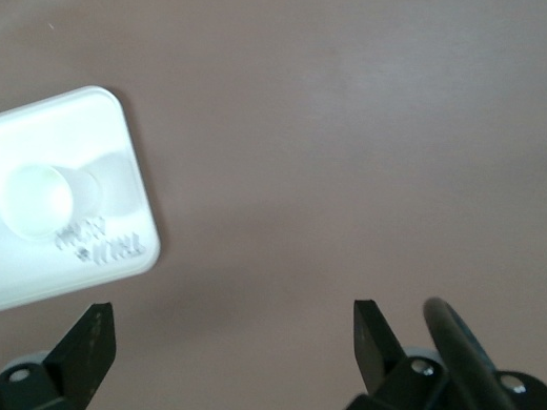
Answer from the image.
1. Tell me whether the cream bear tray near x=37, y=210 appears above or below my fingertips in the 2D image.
Above
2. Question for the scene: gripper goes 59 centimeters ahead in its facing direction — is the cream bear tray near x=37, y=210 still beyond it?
nope
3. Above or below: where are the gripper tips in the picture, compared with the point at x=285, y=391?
Above
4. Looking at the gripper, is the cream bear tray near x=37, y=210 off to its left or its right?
Left!
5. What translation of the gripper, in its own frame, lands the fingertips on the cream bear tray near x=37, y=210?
Left: 22.9 centimeters; down: 2.8 centimeters; forward: 27.8 centimeters
